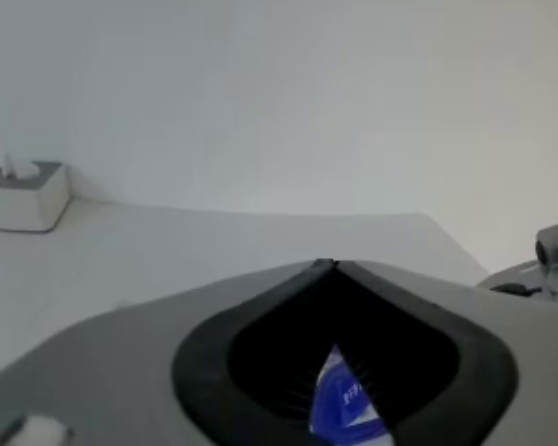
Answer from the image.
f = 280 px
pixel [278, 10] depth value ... 348 millimeters.
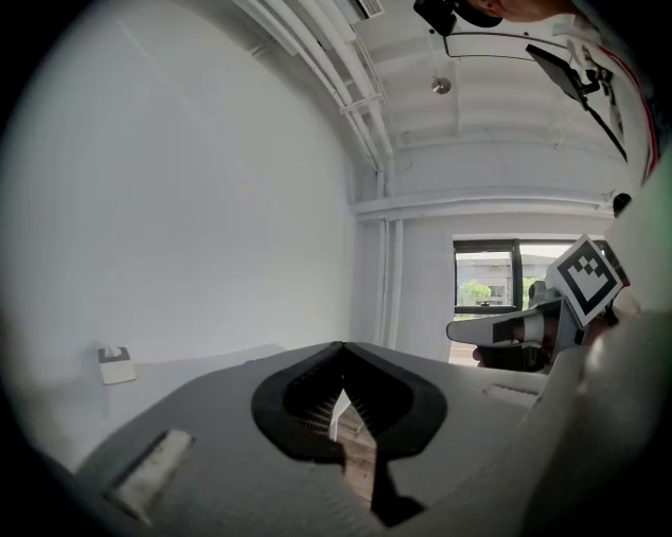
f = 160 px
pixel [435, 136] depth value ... 1642 millimeters.
